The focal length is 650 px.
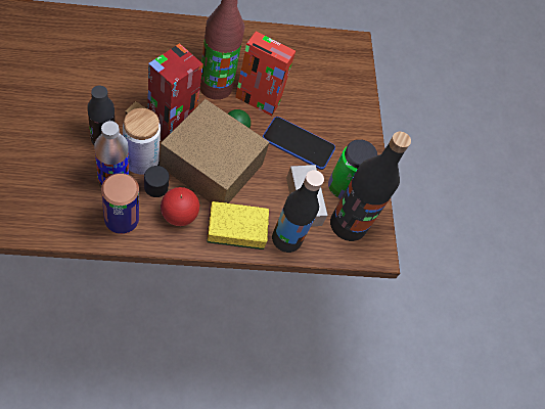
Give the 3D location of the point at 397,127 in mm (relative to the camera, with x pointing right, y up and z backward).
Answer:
(463, 288, -2466)

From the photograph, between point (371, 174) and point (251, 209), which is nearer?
point (371, 174)

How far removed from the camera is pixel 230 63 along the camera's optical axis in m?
1.311

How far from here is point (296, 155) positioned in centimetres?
136.2

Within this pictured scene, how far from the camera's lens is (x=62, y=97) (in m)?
1.337

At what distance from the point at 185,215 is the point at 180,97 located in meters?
0.223

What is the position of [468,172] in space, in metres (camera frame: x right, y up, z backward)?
(0.710, 0.117, -2.423)

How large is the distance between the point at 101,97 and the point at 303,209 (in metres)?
0.421

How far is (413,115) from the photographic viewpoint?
2.509 meters

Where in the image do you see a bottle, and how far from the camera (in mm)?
[99, 111], 1195 mm

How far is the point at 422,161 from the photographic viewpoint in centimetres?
241.1

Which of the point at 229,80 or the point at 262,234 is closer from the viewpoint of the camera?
the point at 262,234

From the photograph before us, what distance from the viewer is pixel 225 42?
1.249 metres

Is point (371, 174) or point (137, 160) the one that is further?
point (137, 160)

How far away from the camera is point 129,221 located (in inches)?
46.25

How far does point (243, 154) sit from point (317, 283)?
944 millimetres

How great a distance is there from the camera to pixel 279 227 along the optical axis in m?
1.205

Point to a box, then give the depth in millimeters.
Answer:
[264,73], 1311 millimeters

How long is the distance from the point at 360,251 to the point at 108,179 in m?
0.506
